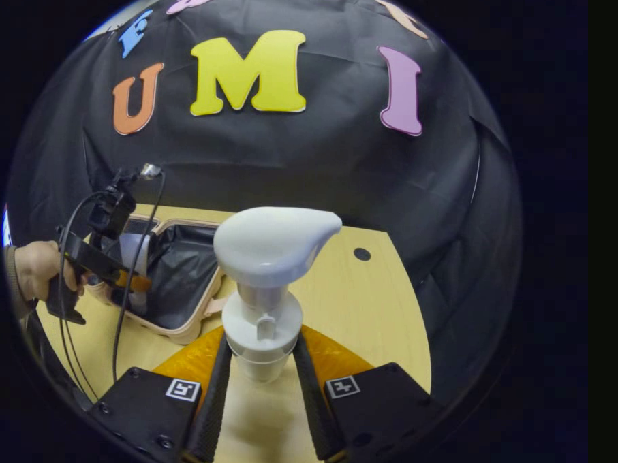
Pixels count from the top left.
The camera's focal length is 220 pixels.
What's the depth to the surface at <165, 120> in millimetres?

Close to 579 millimetres.

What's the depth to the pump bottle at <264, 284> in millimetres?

Close to 75 millimetres.

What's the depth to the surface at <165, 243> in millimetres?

Close to 506 millimetres.

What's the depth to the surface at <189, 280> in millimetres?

Close to 423 millimetres.

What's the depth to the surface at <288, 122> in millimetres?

Close to 596 millimetres.

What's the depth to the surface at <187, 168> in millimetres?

Close to 674 millimetres.

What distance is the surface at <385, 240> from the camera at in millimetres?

Somewhere near 722 millimetres.

